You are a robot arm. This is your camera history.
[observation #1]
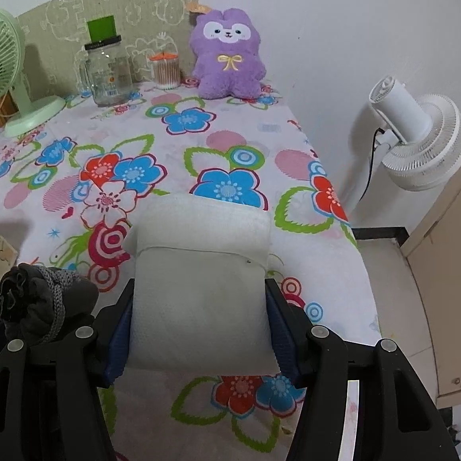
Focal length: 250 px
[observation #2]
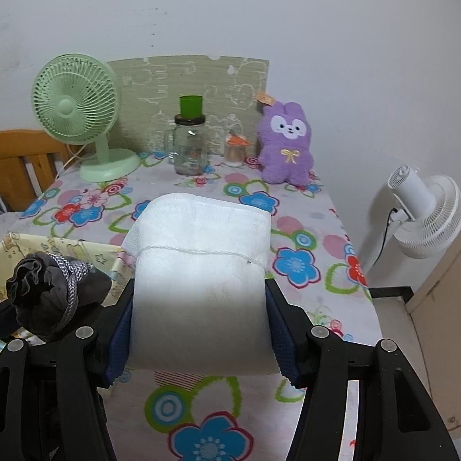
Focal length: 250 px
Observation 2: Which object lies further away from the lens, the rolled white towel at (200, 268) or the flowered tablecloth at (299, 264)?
the flowered tablecloth
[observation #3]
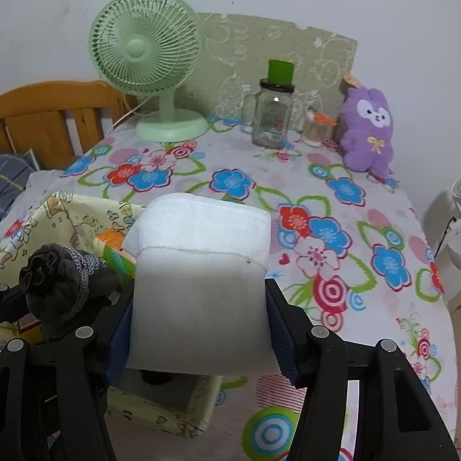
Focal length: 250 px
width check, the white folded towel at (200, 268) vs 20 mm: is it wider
yep
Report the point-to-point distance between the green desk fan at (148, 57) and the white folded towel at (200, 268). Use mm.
383 mm
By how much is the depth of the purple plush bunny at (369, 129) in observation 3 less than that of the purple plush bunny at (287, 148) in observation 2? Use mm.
119 mm
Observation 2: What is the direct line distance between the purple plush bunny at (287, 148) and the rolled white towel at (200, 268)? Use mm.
496 mm
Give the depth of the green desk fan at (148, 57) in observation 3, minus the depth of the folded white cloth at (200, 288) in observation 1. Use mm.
235 mm
